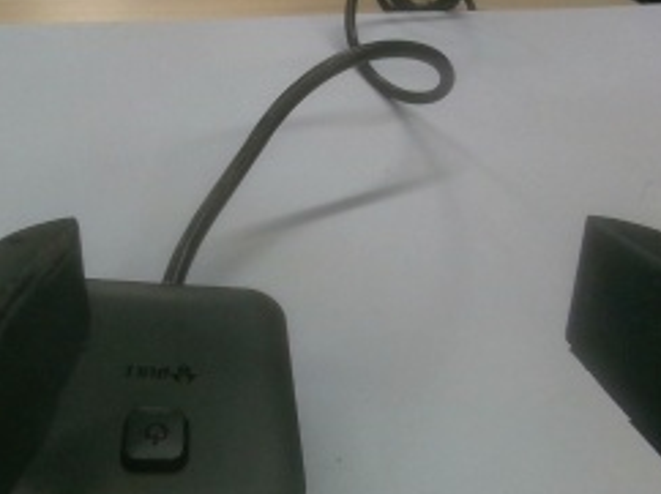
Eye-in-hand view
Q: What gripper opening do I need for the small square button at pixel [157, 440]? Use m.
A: 0.012 m, roughly.
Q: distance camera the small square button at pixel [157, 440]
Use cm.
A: 11.8 cm, roughly.
